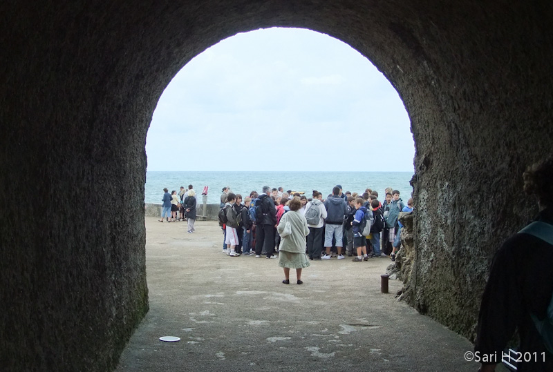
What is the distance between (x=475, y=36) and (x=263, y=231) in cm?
1080

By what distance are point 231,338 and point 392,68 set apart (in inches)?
171

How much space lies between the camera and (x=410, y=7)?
6086 millimetres

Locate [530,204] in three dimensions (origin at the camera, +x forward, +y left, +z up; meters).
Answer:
(5.52, -2.33, -0.17)

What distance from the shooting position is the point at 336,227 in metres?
15.4

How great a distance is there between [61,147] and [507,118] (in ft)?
13.1

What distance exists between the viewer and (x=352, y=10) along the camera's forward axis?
276 inches

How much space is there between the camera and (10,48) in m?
3.14

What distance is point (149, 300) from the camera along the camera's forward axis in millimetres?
9203

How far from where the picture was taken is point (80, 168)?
4.88 meters

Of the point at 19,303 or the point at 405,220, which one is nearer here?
the point at 19,303

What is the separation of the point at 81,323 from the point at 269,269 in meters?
8.62

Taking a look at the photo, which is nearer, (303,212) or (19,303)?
(19,303)

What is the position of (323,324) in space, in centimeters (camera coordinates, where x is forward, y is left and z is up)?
(786, -61, -180)

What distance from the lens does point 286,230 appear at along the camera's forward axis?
11.0 metres

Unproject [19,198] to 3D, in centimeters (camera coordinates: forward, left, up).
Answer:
(348, 149, -7)

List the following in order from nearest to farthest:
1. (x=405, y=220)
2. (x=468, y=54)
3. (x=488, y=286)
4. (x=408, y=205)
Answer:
(x=488, y=286) → (x=468, y=54) → (x=405, y=220) → (x=408, y=205)

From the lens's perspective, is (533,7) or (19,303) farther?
(533,7)

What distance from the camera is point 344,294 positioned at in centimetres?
1011

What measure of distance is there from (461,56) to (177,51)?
10.9ft

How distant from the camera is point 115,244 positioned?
6.39 meters

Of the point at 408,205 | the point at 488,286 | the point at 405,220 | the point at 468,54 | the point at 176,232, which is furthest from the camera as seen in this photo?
the point at 176,232

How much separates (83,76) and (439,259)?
522 centimetres
